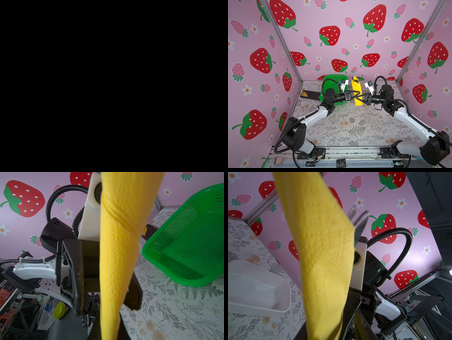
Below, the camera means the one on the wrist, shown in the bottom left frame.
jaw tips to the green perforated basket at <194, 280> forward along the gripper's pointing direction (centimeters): 12.3
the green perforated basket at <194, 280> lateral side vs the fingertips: right
